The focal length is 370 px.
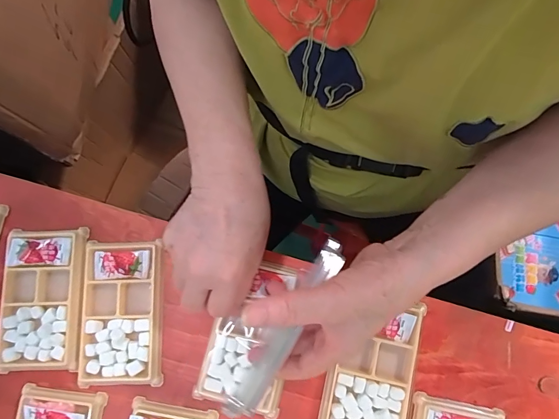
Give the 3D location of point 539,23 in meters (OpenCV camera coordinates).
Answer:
(0.132, -0.094, 0.194)

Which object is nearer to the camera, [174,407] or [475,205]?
[475,205]

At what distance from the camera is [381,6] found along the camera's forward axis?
0.221 m

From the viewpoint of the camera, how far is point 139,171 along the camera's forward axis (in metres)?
1.145

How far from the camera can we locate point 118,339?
1.084 feet

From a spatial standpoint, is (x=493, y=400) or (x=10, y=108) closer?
(x=493, y=400)

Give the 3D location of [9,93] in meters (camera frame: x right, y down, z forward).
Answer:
(-0.428, -0.182, 0.599)

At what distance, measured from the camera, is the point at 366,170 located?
1.273 ft

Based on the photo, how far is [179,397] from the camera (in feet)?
1.087

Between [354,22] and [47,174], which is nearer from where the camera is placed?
[354,22]

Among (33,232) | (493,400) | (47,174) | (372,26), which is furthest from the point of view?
(47,174)

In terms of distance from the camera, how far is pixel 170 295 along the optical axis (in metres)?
0.360

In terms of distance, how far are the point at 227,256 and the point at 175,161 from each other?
0.524m

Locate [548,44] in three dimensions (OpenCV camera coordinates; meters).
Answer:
(0.144, -0.088, 0.204)

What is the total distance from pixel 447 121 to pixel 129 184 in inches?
40.75

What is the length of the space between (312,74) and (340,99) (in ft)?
0.102

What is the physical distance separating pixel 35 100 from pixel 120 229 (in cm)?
42.9

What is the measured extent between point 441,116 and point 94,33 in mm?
750

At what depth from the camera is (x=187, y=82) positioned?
329 millimetres

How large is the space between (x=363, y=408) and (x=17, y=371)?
33.0 centimetres

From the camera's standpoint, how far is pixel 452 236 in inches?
10.13

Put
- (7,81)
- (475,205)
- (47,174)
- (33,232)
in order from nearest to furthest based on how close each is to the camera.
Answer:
(475,205) < (33,232) < (7,81) < (47,174)

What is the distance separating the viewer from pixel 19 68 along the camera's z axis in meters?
0.611
